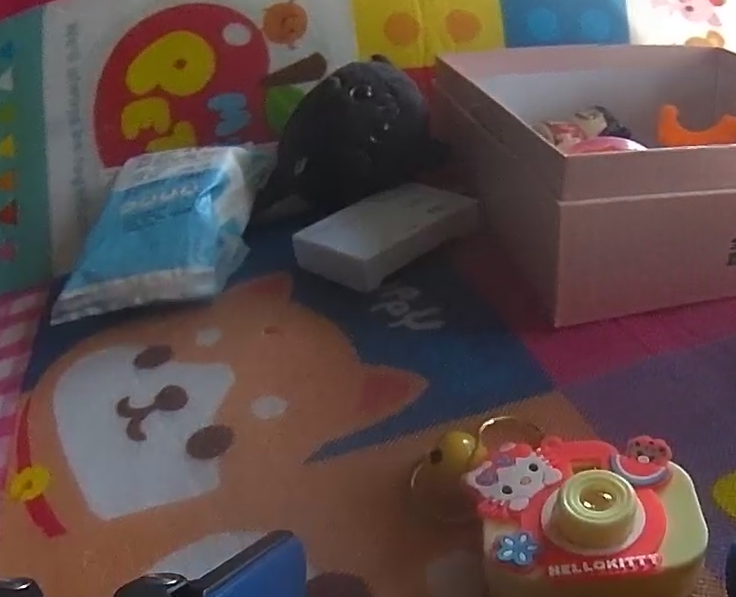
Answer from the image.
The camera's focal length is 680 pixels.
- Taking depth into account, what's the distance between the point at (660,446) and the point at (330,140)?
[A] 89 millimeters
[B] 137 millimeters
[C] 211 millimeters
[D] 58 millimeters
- C
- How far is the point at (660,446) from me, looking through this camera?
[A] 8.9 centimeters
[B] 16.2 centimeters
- B
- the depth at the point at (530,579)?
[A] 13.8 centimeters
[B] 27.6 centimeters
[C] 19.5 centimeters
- A
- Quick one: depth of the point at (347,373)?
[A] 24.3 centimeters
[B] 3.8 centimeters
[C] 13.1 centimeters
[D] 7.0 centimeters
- A
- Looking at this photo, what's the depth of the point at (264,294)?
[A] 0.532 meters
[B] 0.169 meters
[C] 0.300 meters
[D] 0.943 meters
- C
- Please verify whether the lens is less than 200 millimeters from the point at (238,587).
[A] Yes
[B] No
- A
